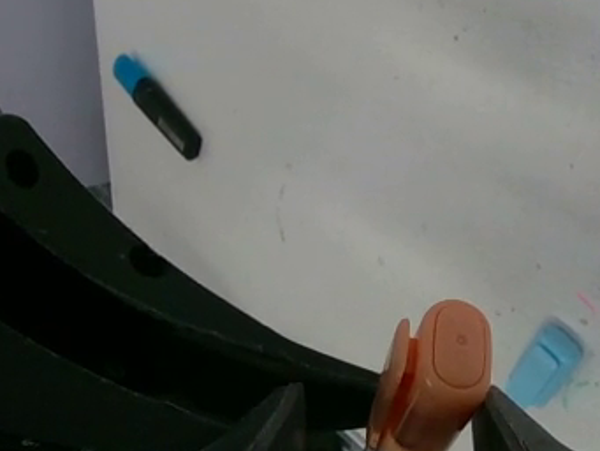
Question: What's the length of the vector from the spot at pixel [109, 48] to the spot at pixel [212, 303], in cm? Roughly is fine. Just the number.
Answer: 50

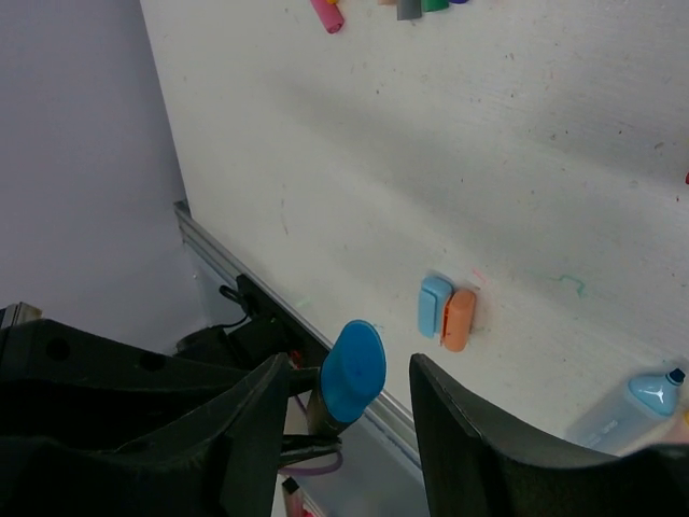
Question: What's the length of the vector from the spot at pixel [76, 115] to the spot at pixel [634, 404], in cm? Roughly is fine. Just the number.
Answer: 64

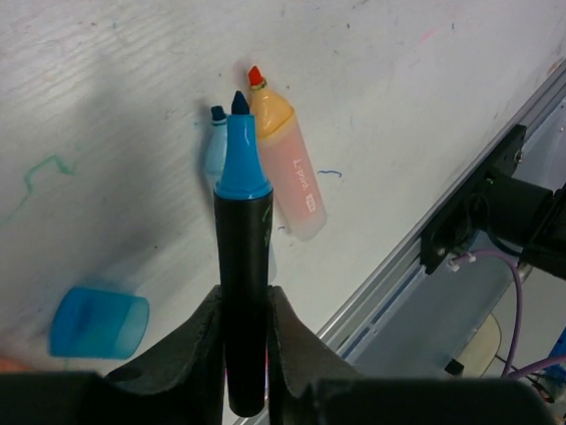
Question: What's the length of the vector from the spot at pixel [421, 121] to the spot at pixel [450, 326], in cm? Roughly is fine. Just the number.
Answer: 47

